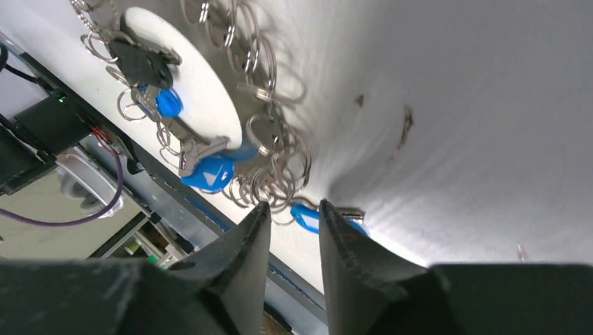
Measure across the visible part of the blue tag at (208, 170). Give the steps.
Real size ≈ 2.1 cm
Endpoints: (205, 190), (211, 156)
Size in the image = sqrt((211 - 205)^2 + (190 - 156)^2) = 35 px
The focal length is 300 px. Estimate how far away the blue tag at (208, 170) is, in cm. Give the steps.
Depth = focal length * real size / size in the image = 300 * 2.1 / 35 = 18.0 cm
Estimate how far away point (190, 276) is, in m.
0.06
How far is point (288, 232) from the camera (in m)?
0.23
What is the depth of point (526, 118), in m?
0.07
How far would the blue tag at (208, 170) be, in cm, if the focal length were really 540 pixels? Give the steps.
Depth = focal length * real size / size in the image = 540 * 2.1 / 35 = 32.4 cm
